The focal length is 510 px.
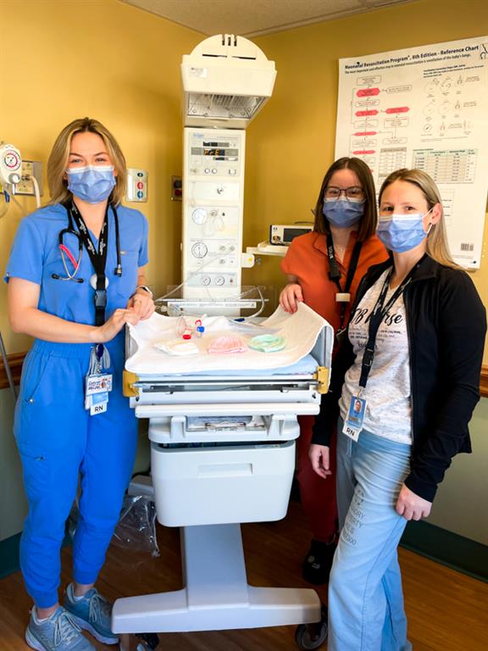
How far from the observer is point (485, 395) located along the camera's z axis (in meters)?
2.02

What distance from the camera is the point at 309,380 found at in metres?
1.30

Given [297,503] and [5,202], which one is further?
[297,503]

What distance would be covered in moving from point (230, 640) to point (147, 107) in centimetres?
225

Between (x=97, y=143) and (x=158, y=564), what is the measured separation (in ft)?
5.46

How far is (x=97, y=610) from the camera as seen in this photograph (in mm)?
1750

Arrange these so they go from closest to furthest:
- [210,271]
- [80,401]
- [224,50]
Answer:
[80,401]
[224,50]
[210,271]

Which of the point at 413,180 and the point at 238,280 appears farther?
the point at 238,280

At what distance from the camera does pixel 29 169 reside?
6.33 ft

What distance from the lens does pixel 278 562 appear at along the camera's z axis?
2.16 meters

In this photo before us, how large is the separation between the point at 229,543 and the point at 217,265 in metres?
1.15

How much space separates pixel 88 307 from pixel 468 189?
152 centimetres

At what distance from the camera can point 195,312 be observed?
219 centimetres

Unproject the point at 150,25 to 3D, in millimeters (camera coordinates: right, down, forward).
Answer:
(-429, -1372, 2316)

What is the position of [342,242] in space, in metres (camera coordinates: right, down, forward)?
(0.35, -0.30, 1.82)

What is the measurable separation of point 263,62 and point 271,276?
1168 millimetres

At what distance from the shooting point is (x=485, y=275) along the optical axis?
2.02 metres

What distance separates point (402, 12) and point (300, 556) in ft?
7.75

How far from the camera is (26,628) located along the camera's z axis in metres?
1.75

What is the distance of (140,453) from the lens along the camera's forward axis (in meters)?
2.59

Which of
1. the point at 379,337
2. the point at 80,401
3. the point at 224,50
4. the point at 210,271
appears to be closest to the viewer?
the point at 379,337

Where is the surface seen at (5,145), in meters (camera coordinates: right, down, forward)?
(-0.81, -0.61, 1.72)

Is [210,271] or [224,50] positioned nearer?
[224,50]
